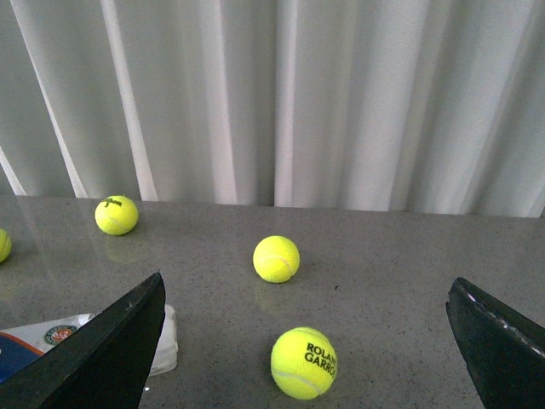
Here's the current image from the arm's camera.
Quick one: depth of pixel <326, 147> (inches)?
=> ~25.2 inches
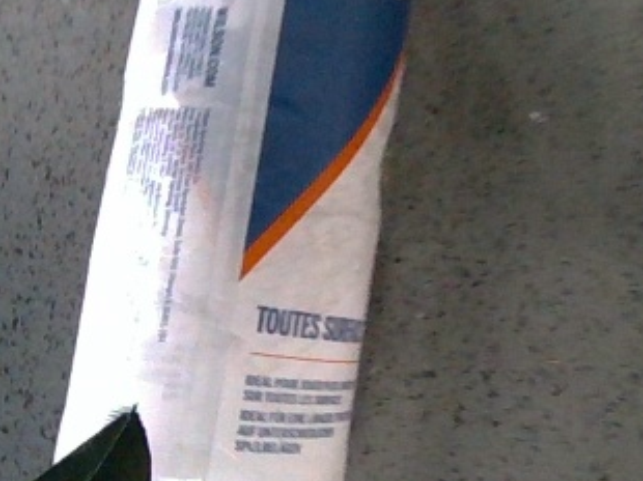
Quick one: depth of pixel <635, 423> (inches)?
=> ~8.5 inches
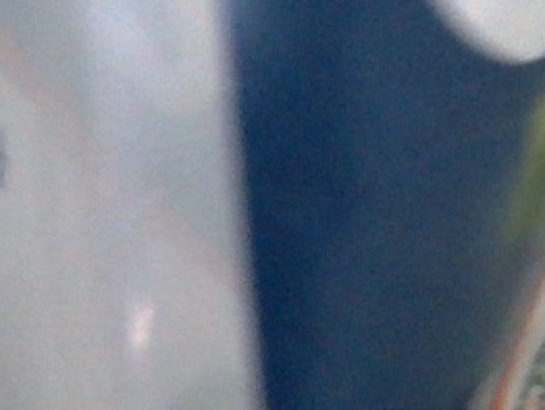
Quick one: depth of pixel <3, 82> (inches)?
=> ~2.2 inches
